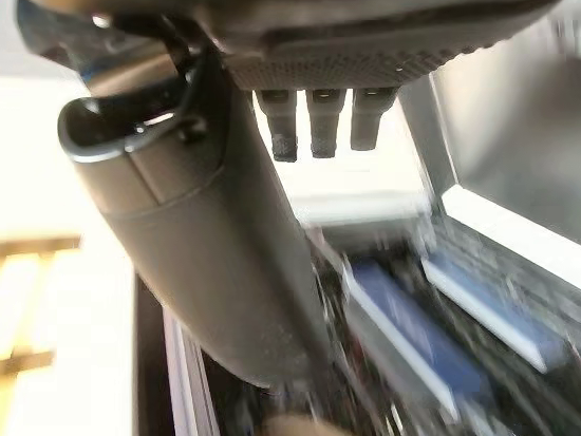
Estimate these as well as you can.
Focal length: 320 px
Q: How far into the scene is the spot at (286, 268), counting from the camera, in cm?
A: The depth is 8.2 cm.
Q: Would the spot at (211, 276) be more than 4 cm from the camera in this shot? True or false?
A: true
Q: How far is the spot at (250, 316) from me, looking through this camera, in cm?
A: Roughly 8.3 cm from the viewpoint.
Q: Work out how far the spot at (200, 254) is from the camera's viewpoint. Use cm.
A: Around 6.7 cm.
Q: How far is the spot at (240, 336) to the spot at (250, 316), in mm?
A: Around 9 mm, point to point.
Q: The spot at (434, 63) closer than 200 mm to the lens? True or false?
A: true
